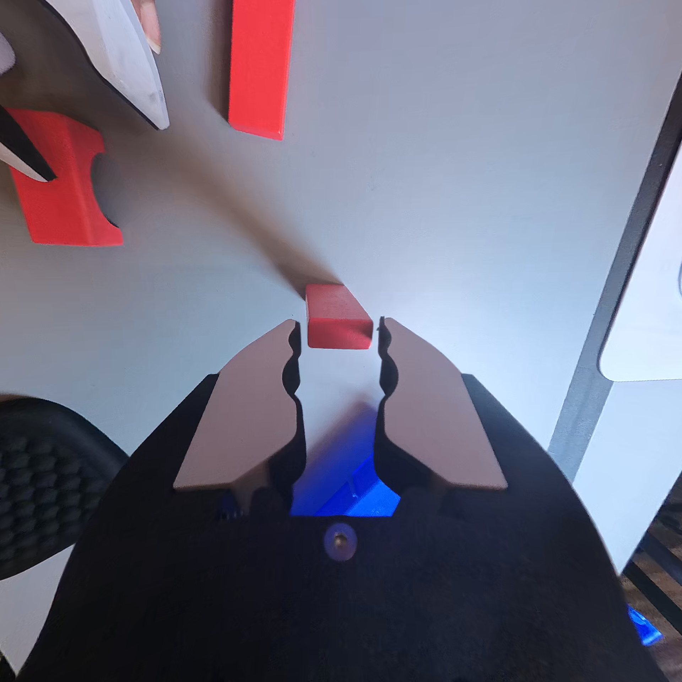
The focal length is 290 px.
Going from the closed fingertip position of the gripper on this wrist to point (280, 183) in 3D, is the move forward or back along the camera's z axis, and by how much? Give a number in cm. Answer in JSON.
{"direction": "forward", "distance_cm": 4.0}

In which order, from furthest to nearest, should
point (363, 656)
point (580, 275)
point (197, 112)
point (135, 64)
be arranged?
point (580, 275) > point (197, 112) > point (135, 64) > point (363, 656)

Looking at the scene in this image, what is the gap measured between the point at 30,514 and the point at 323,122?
0.358 meters

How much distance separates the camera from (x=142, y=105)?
112 mm

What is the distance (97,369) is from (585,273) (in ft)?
1.273

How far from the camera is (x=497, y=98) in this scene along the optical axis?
183 millimetres

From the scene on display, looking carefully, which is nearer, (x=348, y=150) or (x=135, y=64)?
(x=135, y=64)

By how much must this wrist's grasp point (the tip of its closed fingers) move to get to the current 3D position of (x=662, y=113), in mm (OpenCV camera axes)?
(223, -150, 54)

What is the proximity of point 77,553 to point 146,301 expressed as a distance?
18.4 centimetres

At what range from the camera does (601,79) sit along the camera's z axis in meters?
0.187

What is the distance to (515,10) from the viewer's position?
0.553 ft

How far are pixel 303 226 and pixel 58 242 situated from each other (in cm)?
13.6

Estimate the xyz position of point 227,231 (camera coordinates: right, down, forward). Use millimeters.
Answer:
(-76, -73, 191)

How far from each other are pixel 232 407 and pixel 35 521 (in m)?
0.283

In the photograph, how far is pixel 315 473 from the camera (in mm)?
272

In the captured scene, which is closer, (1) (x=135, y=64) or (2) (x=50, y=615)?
(2) (x=50, y=615)

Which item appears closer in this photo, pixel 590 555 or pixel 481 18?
pixel 590 555

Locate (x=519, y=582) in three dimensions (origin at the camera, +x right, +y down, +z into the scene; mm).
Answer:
(28, 38, 45)

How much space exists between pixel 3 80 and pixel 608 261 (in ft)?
1.351

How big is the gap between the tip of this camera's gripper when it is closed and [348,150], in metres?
0.120

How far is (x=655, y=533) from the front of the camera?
1.677 metres

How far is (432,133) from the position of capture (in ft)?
0.609

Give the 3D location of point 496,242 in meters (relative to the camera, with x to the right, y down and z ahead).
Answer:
(0.117, -0.075, 0.216)

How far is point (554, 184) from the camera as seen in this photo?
0.206 metres

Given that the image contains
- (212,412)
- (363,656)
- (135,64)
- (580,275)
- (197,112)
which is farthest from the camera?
(580,275)

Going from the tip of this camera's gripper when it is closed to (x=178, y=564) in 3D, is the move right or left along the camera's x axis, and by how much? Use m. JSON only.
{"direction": "left", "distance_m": 0.026}

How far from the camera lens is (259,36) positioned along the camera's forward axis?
14.7 cm
